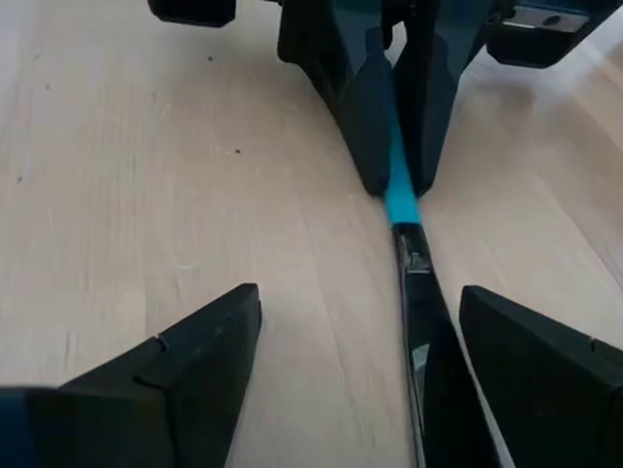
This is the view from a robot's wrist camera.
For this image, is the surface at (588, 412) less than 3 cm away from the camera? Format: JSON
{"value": false}
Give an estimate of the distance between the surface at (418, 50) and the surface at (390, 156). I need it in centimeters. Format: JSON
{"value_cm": 4.0}
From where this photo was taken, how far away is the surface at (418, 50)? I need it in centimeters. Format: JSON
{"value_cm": 13.9}
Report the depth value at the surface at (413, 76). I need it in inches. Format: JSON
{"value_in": 5.5}
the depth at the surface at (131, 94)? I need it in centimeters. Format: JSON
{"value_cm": 14.9}
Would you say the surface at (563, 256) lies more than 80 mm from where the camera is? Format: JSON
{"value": true}
